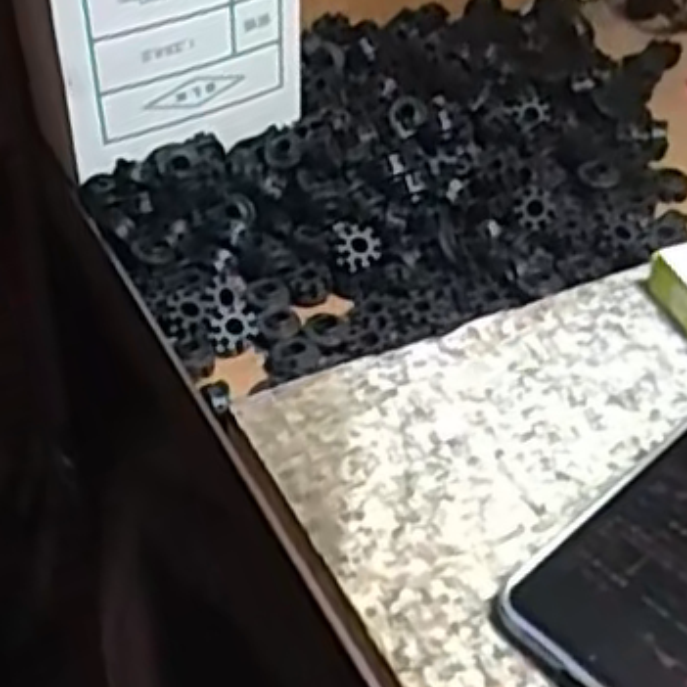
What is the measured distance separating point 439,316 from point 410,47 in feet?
0.616

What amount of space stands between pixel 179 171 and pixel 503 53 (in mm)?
213

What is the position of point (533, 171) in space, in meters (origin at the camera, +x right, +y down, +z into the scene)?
(0.086, -0.078, 0.552)

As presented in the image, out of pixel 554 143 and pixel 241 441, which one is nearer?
pixel 241 441

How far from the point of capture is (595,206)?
0.542 m

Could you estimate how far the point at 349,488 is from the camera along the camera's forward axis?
1.336 feet

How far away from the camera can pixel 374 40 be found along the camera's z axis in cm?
62.7

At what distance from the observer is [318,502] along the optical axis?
0.404 metres

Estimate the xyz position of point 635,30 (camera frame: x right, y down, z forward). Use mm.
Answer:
(170, -183, 710)

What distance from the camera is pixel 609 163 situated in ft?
1.887

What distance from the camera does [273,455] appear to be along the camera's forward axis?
0.418 metres

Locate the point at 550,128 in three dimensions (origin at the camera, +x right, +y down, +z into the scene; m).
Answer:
(0.100, -0.104, 0.587)

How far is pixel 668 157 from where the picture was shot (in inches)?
23.56

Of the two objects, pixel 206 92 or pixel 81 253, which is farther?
pixel 81 253

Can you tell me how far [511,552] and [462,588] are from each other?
0.86 inches

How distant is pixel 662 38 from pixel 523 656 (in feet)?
1.447

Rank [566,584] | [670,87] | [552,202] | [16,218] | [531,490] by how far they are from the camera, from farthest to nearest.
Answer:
1. [16,218]
2. [670,87]
3. [552,202]
4. [531,490]
5. [566,584]

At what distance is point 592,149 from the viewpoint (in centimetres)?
58.2

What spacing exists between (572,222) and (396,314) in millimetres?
92

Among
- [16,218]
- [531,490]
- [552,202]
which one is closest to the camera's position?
[531,490]

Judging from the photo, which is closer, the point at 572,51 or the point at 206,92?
the point at 206,92

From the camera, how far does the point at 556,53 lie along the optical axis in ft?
2.142

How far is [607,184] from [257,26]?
175 millimetres
